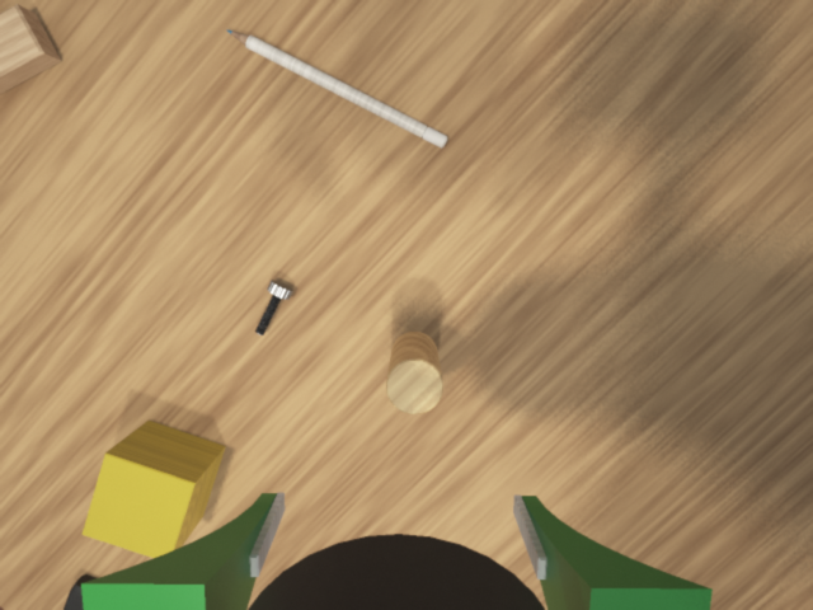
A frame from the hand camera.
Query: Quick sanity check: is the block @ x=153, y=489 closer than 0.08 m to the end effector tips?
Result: no
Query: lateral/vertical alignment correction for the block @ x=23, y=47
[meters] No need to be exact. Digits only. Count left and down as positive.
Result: 0.20, -0.17
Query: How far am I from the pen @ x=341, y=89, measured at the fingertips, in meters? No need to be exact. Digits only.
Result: 0.23
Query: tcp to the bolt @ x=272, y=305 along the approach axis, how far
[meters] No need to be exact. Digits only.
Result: 0.16
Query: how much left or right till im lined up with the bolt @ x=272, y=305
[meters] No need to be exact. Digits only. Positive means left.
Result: 0.08
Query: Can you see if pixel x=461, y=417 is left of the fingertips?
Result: no
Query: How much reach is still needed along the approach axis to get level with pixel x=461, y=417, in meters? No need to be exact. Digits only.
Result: 0.17
